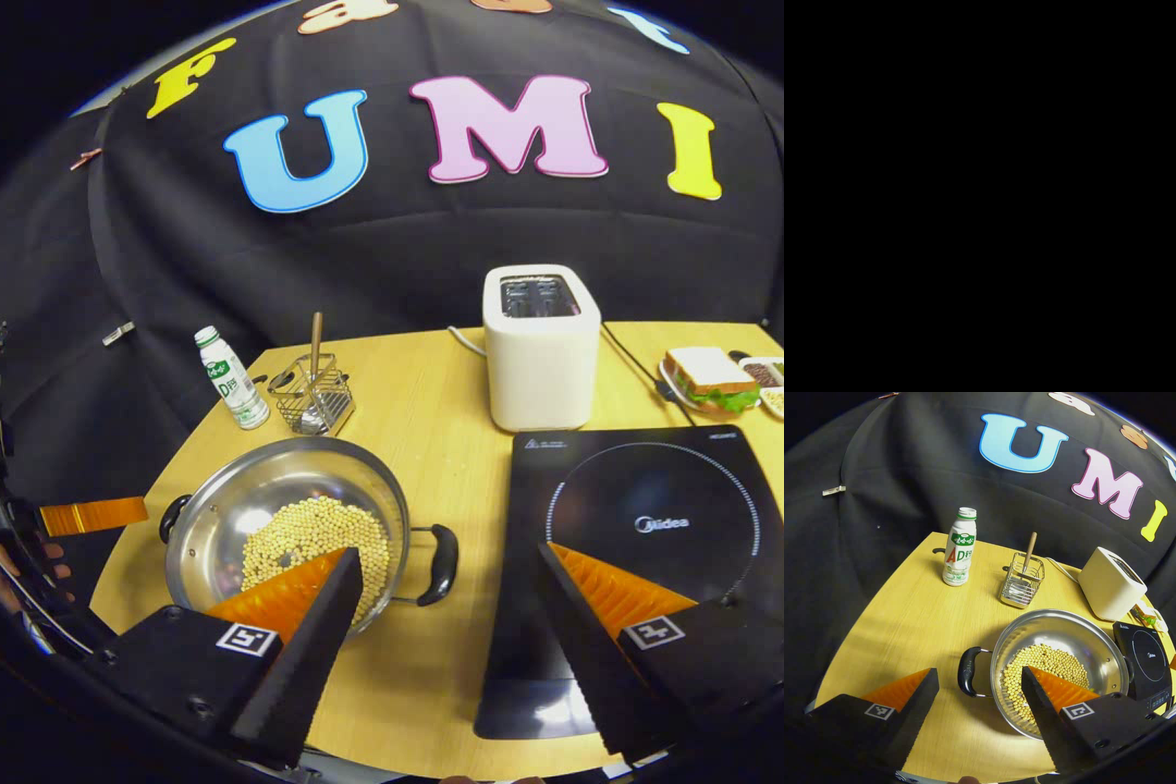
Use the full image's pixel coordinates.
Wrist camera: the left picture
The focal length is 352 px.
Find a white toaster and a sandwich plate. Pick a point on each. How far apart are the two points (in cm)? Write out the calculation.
White toaster: pixel (540, 346), depth ≈ 35.0 cm
Sandwich plate: pixel (710, 377), depth ≈ 38.4 cm
Gap across the image ≈ 26.8 cm
Depth gap = 38.4 - 35.0 = 3.4 cm
Total distance = √(gap across the image² + depth gap²) = √(26.8² + 3.4²) = 27.0 cm
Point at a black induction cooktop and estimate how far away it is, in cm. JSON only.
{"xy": [650, 534], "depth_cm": 24.4}
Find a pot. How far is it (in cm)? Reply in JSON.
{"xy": [258, 480], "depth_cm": 38.2}
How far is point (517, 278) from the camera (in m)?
0.478
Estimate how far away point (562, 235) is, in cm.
62.4
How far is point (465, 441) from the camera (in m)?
0.466
